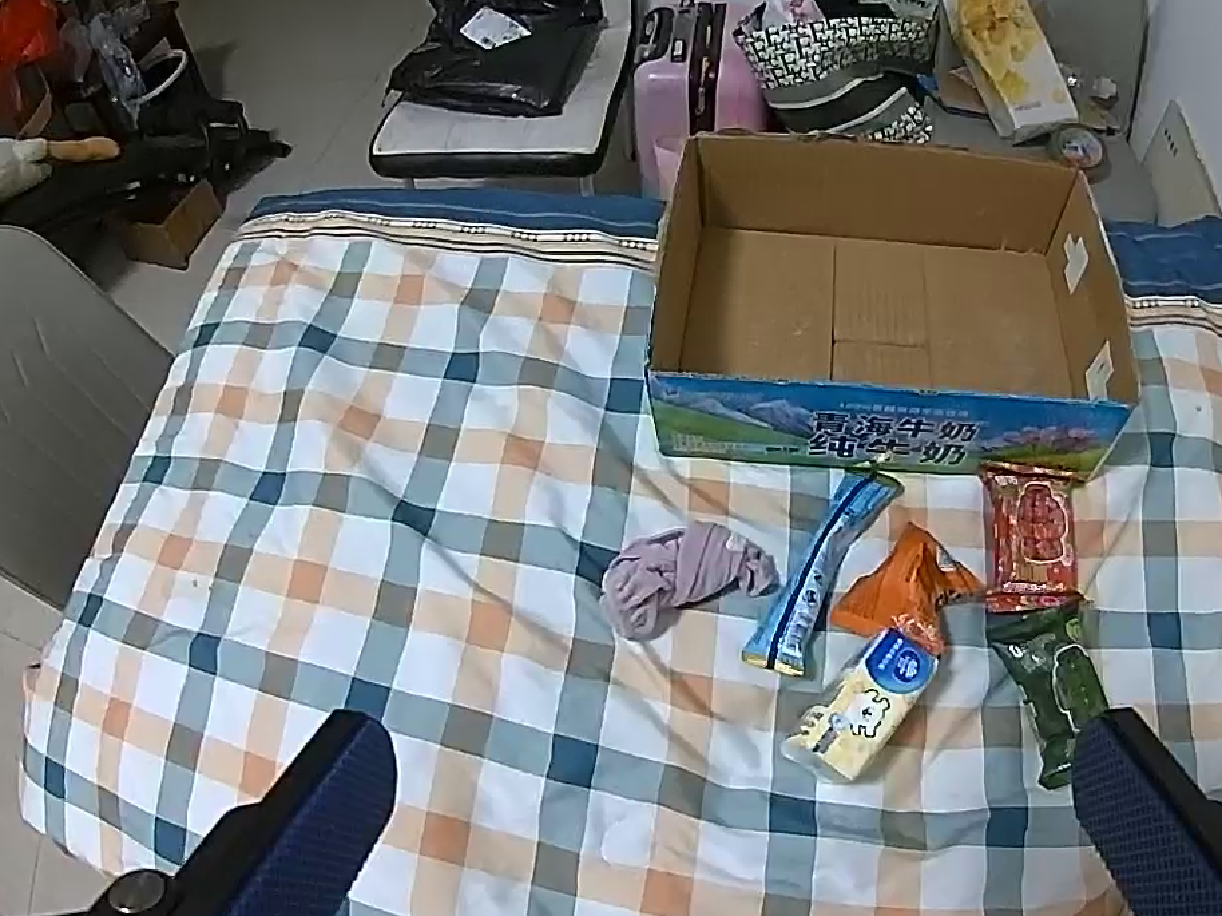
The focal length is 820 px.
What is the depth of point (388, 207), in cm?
74.6
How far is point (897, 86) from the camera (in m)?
1.292
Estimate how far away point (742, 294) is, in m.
0.686
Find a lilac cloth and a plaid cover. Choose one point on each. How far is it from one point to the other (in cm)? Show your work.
Lilac cloth: at (675, 568), depth ≈ 55.5 cm
Plaid cover: at (393, 466), depth ≈ 59.3 cm
Difference in the image plane ≈ 23.3 cm
Depth difference = 59.3 − 55.5 = 3.8 cm
Distance = √(difference in the image plane² + depth difference²) = √(23.3² + 3.8²) = 23.6 cm
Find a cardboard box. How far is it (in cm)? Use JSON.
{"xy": [854, 302], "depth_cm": 68.4}
